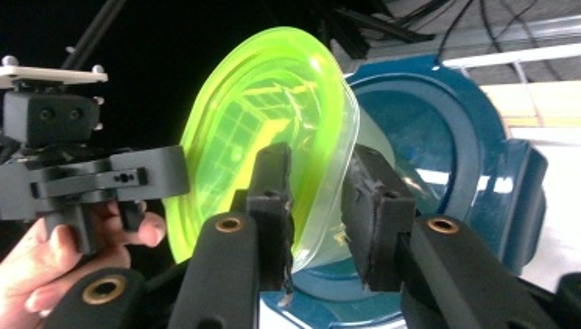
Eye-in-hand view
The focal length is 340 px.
From the camera, how far is point <3, 278>? Round it. Say it as you would aloud.

nineteen centimetres

What's the depth of point <348, 290> in this frame? Round it. Say it as you would aloud.

fifteen centimetres

Give me the depth of point <270, 162>. Round it. Say it as you would aloud.

nine centimetres

point <337, 162> vs point <251, 223>, which is further away

point <337, 162>

is point <125, 64> more distant from the lens than point <273, 170>
Return a boolean.

true

how far is point <251, 223> from point <348, 290> in real life
Round it. Say it as you would aloud.

ten centimetres

Q: distance between point <337, 162> and point <270, 162>? Round it. Say it as you would aloud.

two centimetres

